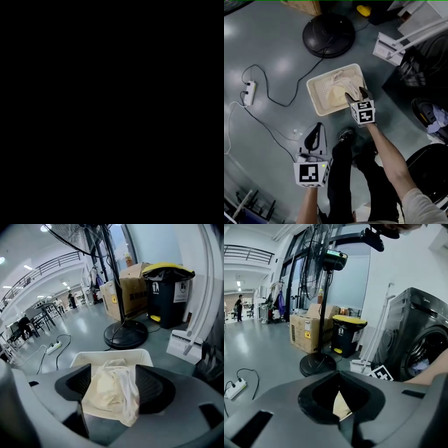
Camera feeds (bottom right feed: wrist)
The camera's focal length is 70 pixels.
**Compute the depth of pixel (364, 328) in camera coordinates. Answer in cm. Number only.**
106

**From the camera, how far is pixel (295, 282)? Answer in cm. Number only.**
185

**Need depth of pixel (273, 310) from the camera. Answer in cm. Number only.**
189

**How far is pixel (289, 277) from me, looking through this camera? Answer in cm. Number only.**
183

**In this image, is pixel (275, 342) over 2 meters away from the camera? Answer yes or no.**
No.

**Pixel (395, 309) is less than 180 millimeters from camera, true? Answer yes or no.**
No.

